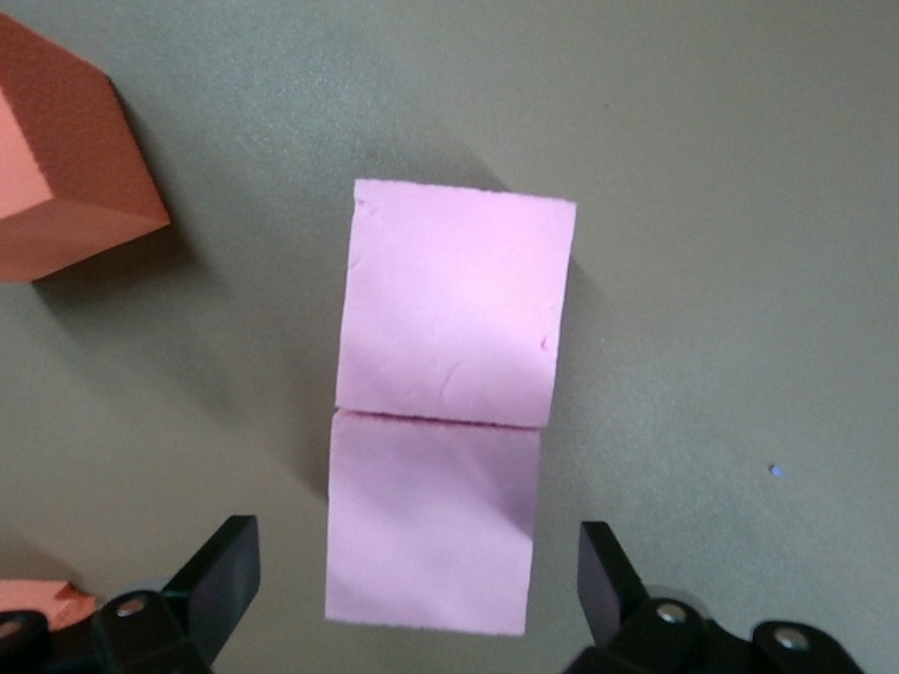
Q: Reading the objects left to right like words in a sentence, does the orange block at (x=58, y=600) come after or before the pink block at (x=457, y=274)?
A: before
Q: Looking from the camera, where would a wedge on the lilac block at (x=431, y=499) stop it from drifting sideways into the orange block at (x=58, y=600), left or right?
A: left
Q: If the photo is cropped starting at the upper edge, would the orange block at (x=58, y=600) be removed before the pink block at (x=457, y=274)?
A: no
